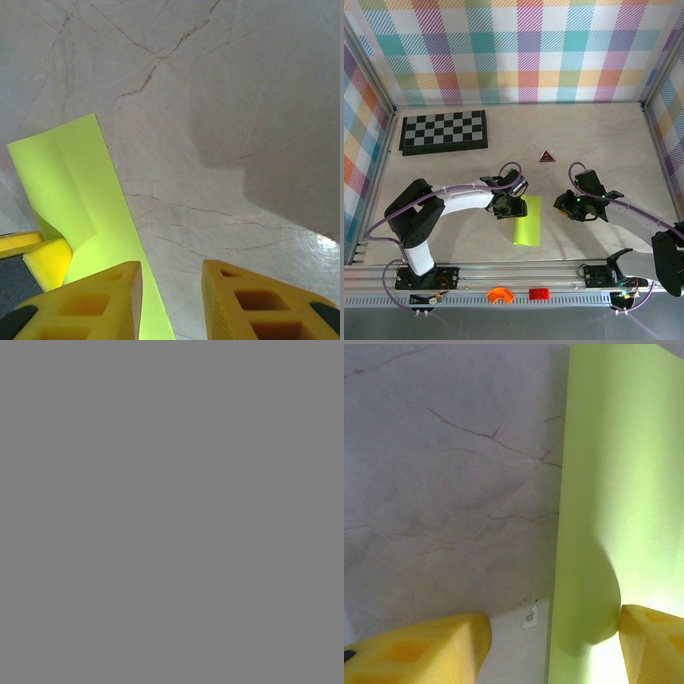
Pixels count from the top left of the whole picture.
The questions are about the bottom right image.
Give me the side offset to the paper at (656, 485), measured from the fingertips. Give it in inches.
Right by 1.3 in
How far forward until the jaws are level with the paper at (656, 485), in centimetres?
1.3 cm
